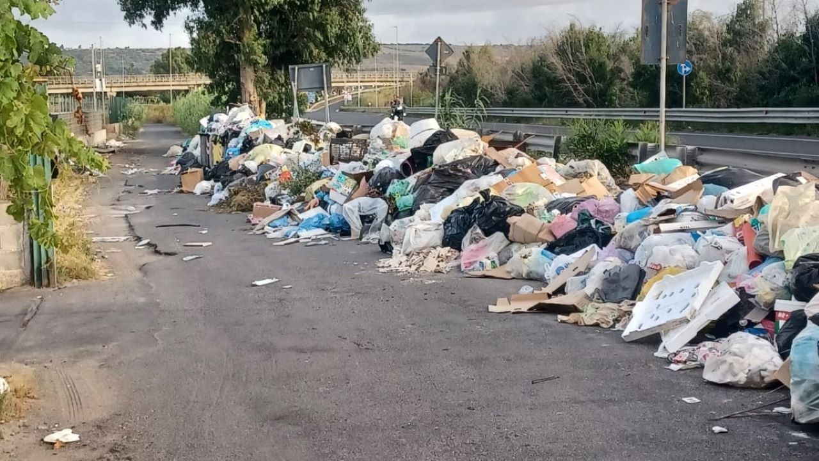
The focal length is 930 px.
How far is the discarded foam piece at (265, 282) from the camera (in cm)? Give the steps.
Edges: (251, 284), (278, 279)
Real span ≈ 29.0 cm
Apparent span = √((278 - 251)² + (284 - 279)²) = 27 px
Depth = focal length × real span / apparent span = 930 × 29.0 / 27 = 998.9 cm
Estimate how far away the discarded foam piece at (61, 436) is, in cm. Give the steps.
Edges: (42, 440), (79, 434)
Real span ≈ 20.9 cm
Apparent span = √((79 - 42)² + (440 - 434)²) = 37 px
Depth = focal length × real span / apparent span = 930 × 20.9 / 37 = 525.3 cm
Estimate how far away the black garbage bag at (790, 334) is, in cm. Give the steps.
Edges: (804, 310), (778, 353)
Real span ≈ 31.4 cm
Apparent span = √((804 - 778)² + (353 - 310)²) = 50 px
Depth = focal length × real span / apparent span = 930 × 31.4 / 50 = 584.0 cm
